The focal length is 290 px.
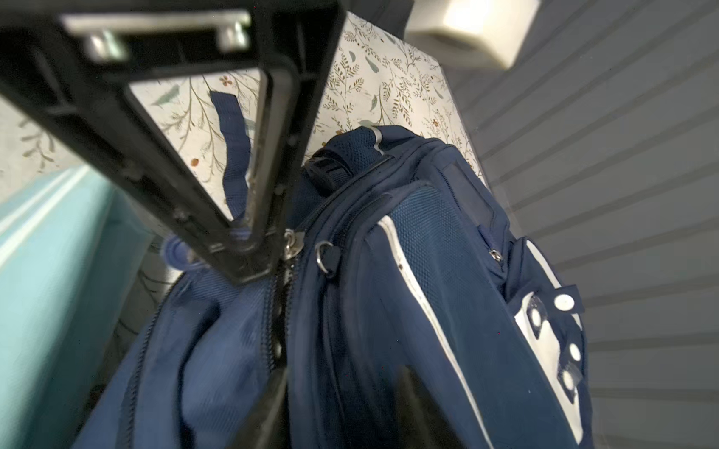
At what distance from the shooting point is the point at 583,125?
0.459 m

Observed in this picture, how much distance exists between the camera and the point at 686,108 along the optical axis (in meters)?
0.375

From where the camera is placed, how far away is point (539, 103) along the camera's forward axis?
0.511 metres

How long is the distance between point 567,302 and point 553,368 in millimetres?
67

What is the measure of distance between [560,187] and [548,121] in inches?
4.32

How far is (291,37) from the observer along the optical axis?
5.8cm

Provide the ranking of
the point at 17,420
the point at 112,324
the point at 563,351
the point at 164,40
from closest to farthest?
the point at 164,40, the point at 17,420, the point at 112,324, the point at 563,351

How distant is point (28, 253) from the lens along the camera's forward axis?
116 mm

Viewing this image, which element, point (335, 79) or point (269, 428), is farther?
point (335, 79)

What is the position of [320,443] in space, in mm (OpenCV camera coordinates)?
(-11, 56, 79)

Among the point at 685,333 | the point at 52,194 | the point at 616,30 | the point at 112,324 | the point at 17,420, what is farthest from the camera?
the point at 616,30

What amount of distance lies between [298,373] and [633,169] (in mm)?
527

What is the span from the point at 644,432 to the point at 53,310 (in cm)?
61.5

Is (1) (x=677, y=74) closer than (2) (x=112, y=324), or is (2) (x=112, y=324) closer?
(2) (x=112, y=324)

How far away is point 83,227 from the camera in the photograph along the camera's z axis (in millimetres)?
131

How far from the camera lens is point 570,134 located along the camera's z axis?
1.550ft

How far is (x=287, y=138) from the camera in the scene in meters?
0.073

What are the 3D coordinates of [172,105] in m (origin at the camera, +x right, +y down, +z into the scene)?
(-0.165, -0.099, 0.244)

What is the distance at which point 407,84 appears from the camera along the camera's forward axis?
50.6 centimetres

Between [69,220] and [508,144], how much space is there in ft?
2.004

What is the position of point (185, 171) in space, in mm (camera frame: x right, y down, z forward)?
(-44, -13, 71)

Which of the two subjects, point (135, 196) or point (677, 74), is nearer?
point (135, 196)

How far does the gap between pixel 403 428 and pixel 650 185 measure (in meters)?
0.510
